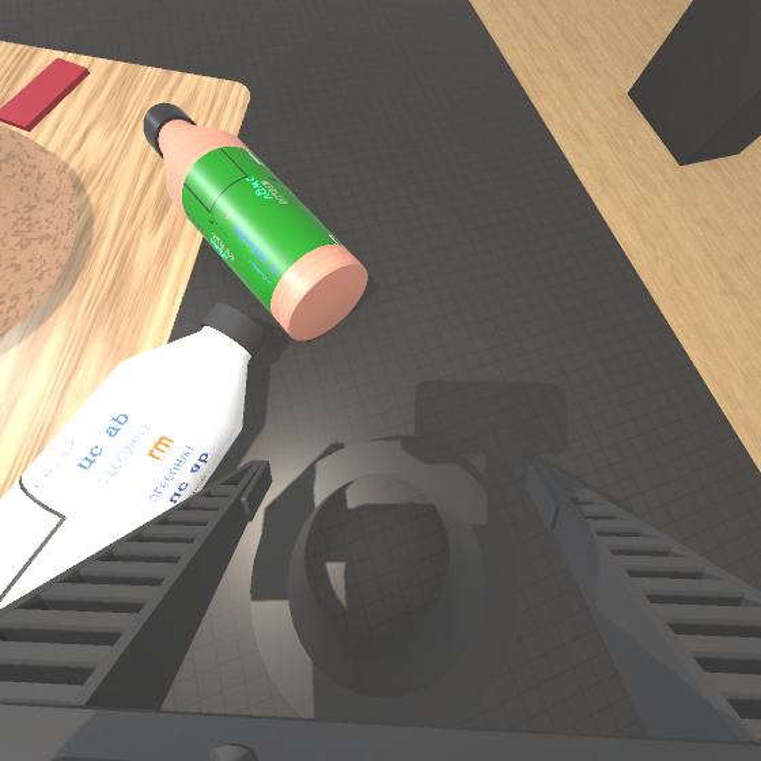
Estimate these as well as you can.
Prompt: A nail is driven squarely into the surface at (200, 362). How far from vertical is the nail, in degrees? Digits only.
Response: 33

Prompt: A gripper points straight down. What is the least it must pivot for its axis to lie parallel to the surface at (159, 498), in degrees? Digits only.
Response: 32

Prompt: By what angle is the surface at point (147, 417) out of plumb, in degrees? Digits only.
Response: 74

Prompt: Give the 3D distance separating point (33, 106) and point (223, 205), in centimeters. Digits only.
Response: 21.1

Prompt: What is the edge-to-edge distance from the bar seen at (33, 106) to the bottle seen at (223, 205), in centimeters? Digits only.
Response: 10.8

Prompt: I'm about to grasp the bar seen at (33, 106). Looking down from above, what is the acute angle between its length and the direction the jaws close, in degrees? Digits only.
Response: 71

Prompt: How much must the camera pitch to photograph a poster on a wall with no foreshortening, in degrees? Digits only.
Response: 72

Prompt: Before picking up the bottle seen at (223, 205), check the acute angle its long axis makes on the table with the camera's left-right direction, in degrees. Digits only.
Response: 48

